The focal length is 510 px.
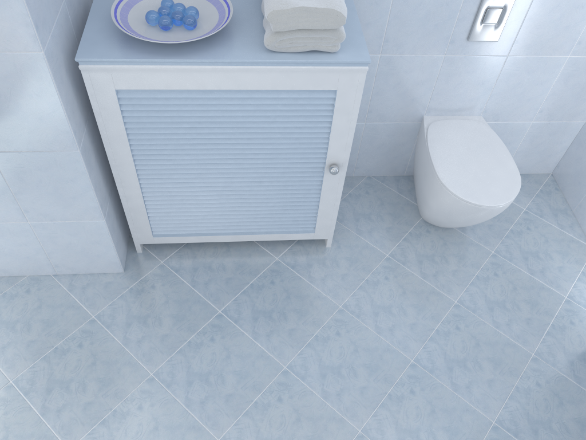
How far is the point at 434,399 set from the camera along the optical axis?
179 cm

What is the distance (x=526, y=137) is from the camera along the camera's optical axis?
2326 mm

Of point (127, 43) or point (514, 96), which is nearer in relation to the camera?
point (127, 43)

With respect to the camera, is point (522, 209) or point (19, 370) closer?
point (19, 370)

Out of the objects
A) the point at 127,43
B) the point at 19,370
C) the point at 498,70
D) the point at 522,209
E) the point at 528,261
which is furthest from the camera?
the point at 522,209

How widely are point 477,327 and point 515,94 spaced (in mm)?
978

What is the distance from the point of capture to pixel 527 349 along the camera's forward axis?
1.93m

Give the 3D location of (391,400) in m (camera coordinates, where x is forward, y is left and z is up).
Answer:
(1.78, -0.35, -0.63)

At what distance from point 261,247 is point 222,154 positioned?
56cm

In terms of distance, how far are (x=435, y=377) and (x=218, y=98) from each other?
1233mm

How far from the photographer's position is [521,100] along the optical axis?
2.15m

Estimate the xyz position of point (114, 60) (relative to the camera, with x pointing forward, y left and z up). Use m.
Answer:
(1.38, 0.49, 0.43)

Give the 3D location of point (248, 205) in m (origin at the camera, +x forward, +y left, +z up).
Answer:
(1.92, 0.17, 0.06)

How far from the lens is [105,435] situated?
165 centimetres

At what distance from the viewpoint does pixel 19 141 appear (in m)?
1.46

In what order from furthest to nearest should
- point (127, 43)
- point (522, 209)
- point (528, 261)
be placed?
point (522, 209) → point (528, 261) → point (127, 43)

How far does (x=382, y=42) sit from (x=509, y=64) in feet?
1.77

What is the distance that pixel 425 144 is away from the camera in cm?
208

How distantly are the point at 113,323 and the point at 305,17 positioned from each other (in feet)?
4.20

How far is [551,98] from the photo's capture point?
2.16 meters

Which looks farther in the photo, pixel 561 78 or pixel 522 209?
pixel 522 209

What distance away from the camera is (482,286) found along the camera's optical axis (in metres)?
2.09

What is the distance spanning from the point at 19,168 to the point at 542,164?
7.42ft
